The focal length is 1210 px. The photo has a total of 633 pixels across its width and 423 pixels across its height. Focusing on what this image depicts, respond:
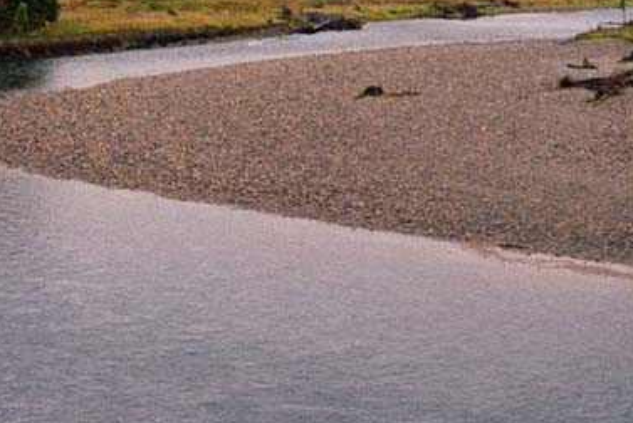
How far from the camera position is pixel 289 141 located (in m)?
36.7

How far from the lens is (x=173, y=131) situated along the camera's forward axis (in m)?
39.1

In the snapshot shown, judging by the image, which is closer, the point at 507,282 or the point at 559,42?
the point at 507,282

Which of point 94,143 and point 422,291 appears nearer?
point 422,291

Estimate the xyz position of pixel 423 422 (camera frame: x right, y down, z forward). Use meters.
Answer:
(1.39, 2.70, 15.70)

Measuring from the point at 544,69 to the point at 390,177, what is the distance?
26.9m

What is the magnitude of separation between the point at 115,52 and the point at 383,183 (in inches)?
1962

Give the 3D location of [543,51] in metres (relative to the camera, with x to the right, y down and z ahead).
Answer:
(12.85, -9.09, 67.70)

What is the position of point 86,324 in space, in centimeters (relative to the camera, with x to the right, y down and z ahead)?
(-371, 182, 1975)

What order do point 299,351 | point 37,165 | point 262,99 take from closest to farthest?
point 299,351 < point 37,165 < point 262,99

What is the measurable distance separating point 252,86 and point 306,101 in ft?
18.9

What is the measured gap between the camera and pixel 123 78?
5711 cm

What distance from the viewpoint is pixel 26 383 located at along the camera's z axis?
16834 millimetres

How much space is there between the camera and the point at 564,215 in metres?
26.9

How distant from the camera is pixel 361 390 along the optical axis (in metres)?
16.8

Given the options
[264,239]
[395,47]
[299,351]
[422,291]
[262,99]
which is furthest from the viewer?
[395,47]

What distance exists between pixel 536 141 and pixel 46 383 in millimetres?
21536

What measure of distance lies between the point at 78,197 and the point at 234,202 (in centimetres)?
411

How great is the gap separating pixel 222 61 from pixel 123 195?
3750cm

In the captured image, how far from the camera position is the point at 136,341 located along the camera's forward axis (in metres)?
18.8

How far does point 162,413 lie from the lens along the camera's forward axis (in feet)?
51.8

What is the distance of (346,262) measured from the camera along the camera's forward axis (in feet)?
78.3
